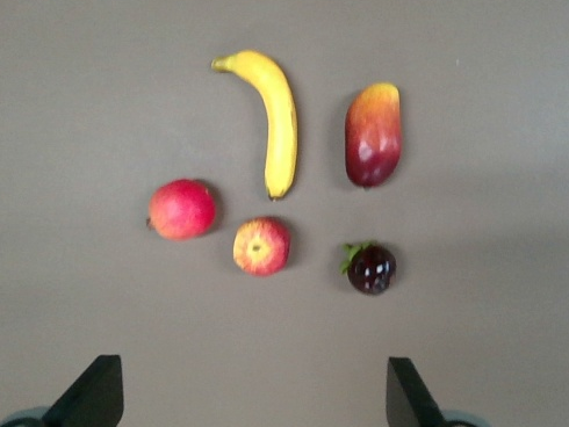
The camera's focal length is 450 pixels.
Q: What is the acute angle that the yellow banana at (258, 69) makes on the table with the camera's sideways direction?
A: 65°
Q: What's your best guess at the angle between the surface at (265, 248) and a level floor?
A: 6°
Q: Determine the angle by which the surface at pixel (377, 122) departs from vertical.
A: 80°
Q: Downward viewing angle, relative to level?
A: 81°
